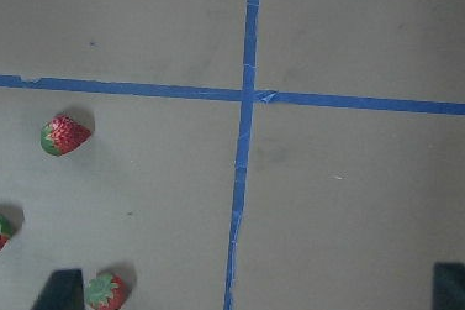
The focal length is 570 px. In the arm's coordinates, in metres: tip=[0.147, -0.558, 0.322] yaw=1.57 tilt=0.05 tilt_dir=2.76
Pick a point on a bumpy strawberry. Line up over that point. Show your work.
Bumpy strawberry: pixel (63, 134)
Where the gripper would land: (223, 120)
Gap right in the picture ≈ -0.129 m
Gap up in the picture ≈ -0.004 m
Picture right, in the arm's axes = (cos(yaw), sin(yaw)) = (cos(1.57), sin(1.57)) = (0.001, 1.000)
Picture up, in the arm's axes = (-sin(yaw), cos(yaw)) = (-1.000, 0.001)
Move = gap right × picture right + gap up × picture up = -0.129 × (0.001, 1.000) + (-0.004) × (-1.000, 0.001) = (0.004, -0.129) m
Goal = tip + move = (0.147, -0.558) + (0.004, -0.129) = (0.151, -0.687) m
Length of the move = √(0.004² + (-0.129)²) = 0.129 m
Lined up already (within 0.02 m)? 0.129 ≥ 0.02, so no
